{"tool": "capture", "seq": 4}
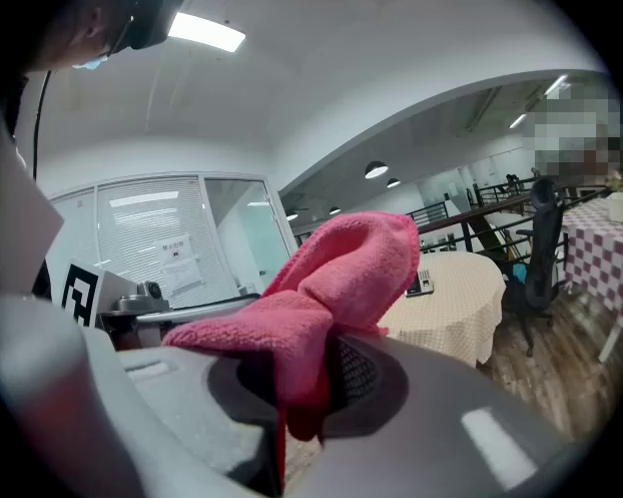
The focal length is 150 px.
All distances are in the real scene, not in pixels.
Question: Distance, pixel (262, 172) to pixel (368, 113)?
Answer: 5.8 feet

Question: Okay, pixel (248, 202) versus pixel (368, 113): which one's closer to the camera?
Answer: Pixel (368, 113)

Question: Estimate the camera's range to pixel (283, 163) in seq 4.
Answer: 7.5 feet

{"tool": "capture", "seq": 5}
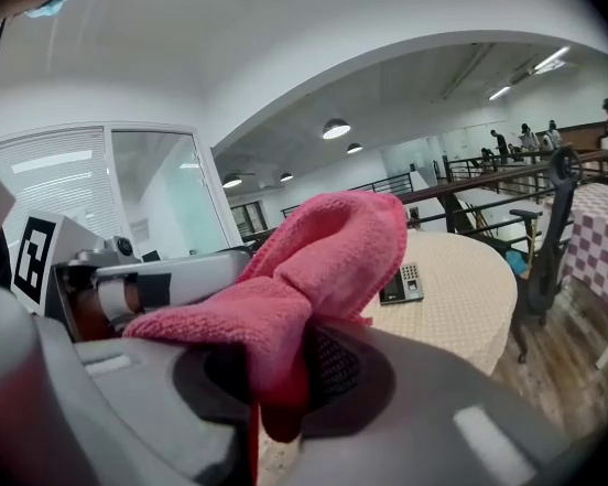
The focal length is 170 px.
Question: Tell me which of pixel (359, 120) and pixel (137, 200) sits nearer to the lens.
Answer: Pixel (137, 200)

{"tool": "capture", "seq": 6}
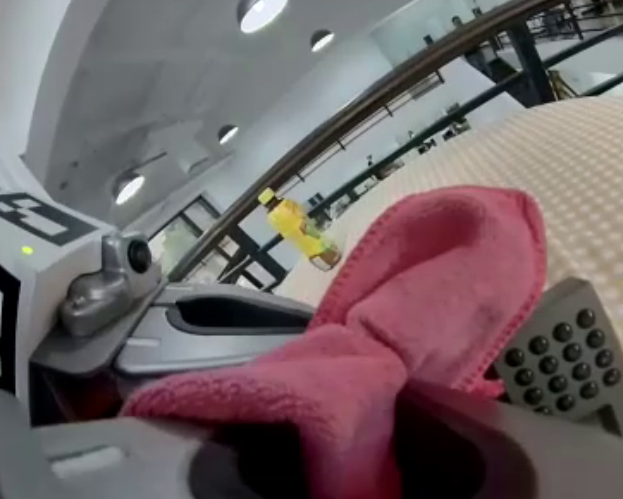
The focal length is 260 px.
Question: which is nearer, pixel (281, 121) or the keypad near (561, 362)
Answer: The keypad near (561, 362)

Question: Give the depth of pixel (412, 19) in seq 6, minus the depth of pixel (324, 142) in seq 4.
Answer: 10.3 feet

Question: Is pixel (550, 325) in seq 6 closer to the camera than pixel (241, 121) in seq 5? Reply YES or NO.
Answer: YES

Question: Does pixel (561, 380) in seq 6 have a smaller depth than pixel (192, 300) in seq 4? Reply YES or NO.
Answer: YES

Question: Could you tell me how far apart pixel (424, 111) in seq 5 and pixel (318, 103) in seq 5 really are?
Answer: 14.6 feet

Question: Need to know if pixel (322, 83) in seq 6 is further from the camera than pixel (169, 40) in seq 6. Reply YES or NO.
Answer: YES

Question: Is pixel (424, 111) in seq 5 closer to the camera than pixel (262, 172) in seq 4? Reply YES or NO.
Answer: NO

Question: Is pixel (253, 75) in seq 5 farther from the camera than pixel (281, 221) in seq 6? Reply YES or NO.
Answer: YES

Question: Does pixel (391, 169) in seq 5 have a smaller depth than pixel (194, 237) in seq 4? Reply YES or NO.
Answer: NO

